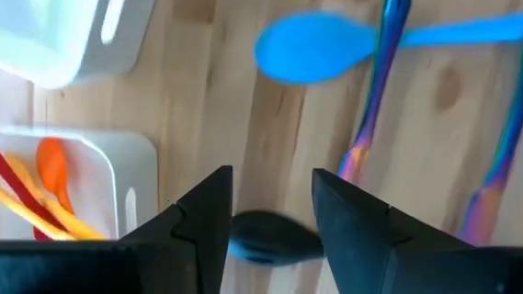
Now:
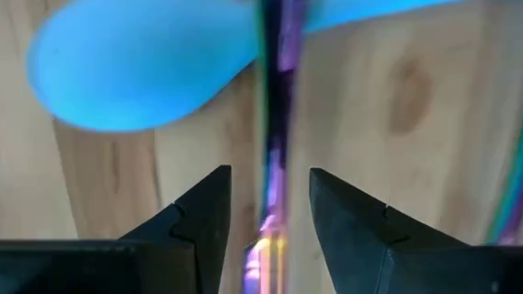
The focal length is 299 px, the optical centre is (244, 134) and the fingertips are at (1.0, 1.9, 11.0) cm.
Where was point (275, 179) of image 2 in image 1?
[368, 122]
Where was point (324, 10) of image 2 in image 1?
[411, 37]
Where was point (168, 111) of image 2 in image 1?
[314, 75]
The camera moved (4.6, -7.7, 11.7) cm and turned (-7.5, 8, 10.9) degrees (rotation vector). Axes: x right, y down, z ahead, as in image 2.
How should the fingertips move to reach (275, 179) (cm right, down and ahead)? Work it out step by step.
Same point in image 1: (368, 122)
Lens distortion: small
With the camera's turn undone = (368, 122) rotated by (7.5, -8, -10.9) degrees = (315, 65)
Parallax in y = 65 - 179 = -114 px
Pixels from centre = 65 - 134 = -69 px
Depth = (focal length · move down - pixels from centre · move ahead) / parallax = (299 · (-7.7) - (-69) · 11.7) / (-114) = (-2302.3 - (-807.3)) / (-114) = -1495 / (-114) = 13.1 cm
Right of the camera = (x - centre x) · depth / focal length = (275 - 244) · 13.1 / 299 = 1.4 cm
Down from the camera = (y - centre y) · depth / focal length = (179 - 134) · 13.1 / 299 = 2.0 cm
Offset = (right, down, depth) - fingertips = (1.4, 2.0, 13.1) - (1.0, 1.9, 11.0) = (0.4, 0.1, 2.1) cm
Between the fingers? no
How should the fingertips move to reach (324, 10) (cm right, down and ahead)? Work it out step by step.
Same point in image 1: (411, 37)
Lens distortion: small
With the camera's turn undone = (411, 37) rotated by (7.5, -8, -10.9) degrees = (344, -27)
Parallax in y = -27 - 10 = -37 px
Pixels from centre = -27 - 134 = -161 px
Depth = (focal length · move down - pixels from centre · move ahead) / parallax = (299 · (-7.7) - (-161) · 11.7) / (-37) = (-2302.3 - (-1883.7)) / (-37) = -418.6 / (-37) = 11.3 cm
Right of the camera = (x - centre x) · depth / focal length = (324 - 244) · 11.3 / 299 = 3.0 cm
Down from the camera = (y - centre y) · depth / focal length = (10 - 134) · 11.3 / 299 = -4.7 cm
Offset = (right, down, depth) - fingertips = (3.0, -4.7, 11.3) - (1.0, 1.9, 11.0) = (2.0, -6.6, 0.3) cm
Between the fingers? no
